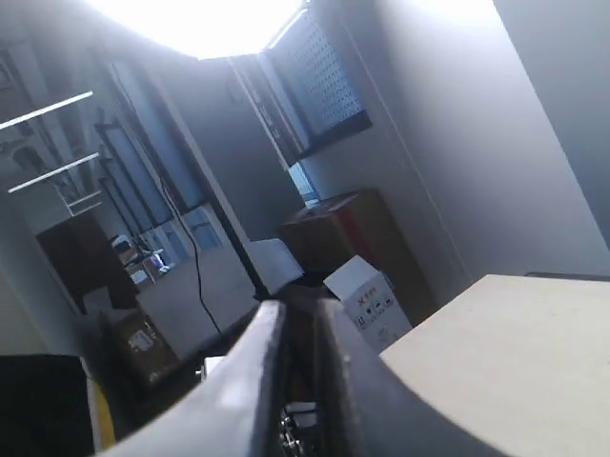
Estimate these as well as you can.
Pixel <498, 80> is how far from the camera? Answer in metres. 1.21 m
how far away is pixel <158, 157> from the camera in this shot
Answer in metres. 2.51 m
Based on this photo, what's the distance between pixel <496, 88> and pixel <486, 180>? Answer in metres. 0.31 m
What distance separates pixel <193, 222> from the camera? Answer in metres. 2.40 m
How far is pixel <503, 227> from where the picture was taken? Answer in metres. 1.47 m
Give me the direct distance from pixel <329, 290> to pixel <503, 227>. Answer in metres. 0.66 m
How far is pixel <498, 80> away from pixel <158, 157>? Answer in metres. 1.81 m
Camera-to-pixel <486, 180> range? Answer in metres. 1.43 m
